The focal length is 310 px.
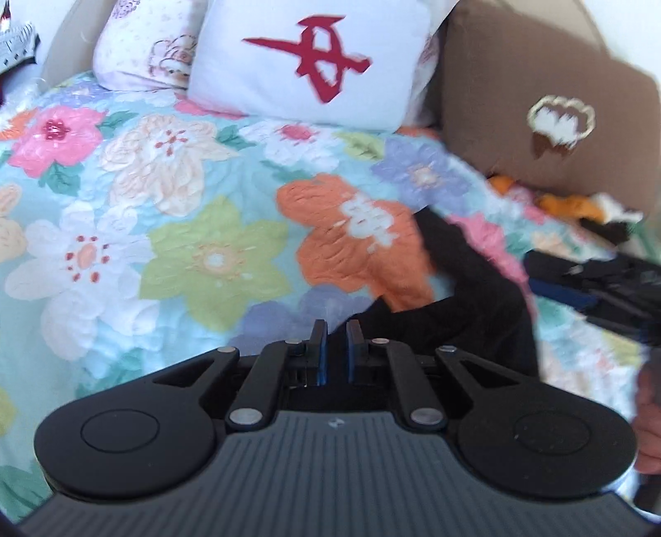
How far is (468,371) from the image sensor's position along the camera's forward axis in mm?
81

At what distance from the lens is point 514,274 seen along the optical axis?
0.33m

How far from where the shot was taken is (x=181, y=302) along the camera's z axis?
195 mm

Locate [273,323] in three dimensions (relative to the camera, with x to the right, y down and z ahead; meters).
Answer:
(-0.042, 0.048, 0.206)

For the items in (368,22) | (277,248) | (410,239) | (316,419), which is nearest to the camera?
(316,419)

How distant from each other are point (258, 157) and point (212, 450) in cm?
31.8

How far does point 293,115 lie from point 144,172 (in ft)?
0.71

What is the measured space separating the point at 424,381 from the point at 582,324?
39.6cm

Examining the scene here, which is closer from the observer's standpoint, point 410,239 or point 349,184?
point 410,239

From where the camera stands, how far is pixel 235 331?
0.19m

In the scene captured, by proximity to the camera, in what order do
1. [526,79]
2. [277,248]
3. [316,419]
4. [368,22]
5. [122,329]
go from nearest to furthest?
[316,419] → [122,329] → [277,248] → [368,22] → [526,79]

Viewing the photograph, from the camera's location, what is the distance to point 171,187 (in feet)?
0.85

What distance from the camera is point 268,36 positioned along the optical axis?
1.065 feet

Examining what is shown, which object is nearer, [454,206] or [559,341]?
[559,341]

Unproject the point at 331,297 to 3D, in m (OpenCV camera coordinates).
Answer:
(-0.002, 0.033, 0.238)

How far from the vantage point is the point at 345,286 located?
248mm

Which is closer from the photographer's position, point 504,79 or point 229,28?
point 229,28

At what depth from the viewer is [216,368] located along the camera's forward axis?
80 mm

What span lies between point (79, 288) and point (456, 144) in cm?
52.6

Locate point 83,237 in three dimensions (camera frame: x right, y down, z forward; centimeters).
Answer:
(-20.9, -1.4, 19.3)

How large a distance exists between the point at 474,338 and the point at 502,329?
4.2 cm

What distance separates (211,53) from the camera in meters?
0.33

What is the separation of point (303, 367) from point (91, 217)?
0.809 feet
